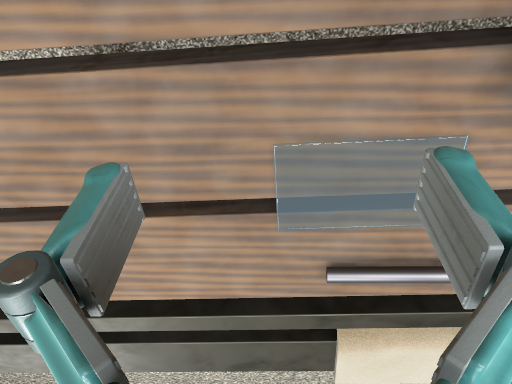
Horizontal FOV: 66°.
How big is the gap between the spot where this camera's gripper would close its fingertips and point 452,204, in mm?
56

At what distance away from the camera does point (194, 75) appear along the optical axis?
11.74 inches

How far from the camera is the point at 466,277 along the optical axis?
0.331 feet

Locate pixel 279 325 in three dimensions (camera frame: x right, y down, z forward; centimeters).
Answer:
(2.9, 16.2, 47.8)

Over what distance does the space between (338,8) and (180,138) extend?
158 millimetres

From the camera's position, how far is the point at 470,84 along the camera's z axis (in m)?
0.295

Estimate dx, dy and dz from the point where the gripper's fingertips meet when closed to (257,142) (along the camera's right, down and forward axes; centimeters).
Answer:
(-0.5, -3.9, 19.6)

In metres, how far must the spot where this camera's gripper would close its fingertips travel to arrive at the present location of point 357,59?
0.189

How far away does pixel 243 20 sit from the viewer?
10.73 inches

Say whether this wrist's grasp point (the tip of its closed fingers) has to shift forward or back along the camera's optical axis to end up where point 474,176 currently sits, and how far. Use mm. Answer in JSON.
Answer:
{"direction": "back", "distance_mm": 25}

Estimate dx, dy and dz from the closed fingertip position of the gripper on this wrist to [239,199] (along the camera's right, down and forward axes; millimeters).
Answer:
(-23, 11, 265)

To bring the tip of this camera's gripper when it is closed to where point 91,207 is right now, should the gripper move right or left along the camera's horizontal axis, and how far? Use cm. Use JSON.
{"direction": "left", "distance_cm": 5.3}

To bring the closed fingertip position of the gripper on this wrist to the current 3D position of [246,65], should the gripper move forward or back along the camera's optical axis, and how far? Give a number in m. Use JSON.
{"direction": "forward", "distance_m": 0.156}

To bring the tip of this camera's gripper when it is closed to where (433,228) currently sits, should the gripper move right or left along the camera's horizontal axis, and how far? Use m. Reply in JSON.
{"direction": "right", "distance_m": 0.049}

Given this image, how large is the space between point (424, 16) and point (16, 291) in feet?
0.927

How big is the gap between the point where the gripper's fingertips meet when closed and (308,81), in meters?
0.184

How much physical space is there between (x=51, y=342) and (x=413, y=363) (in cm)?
55.6

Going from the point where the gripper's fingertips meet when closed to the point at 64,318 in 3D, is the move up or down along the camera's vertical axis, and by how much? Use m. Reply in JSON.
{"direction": "down", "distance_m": 0.030}

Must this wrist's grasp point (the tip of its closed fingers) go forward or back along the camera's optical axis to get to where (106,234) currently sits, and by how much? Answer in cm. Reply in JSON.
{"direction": "back", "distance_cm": 2.1}

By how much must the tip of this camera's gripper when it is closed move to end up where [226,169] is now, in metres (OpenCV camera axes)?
(-0.033, -0.017, 0.214)
